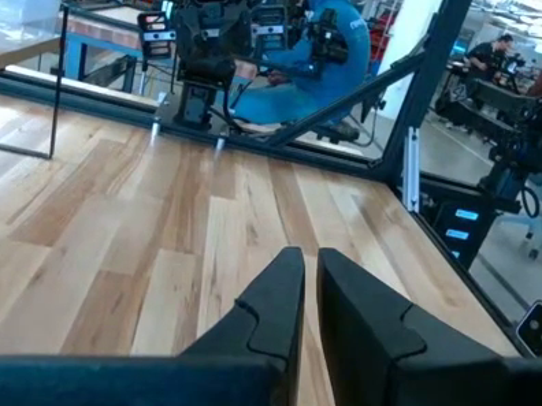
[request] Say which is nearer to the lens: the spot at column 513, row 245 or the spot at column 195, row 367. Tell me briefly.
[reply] The spot at column 195, row 367, it seems.
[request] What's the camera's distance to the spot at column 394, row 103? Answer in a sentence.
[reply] Its depth is about 77.1 centimetres.
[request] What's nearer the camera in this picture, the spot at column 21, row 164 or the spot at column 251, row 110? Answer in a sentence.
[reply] The spot at column 21, row 164 is in front.
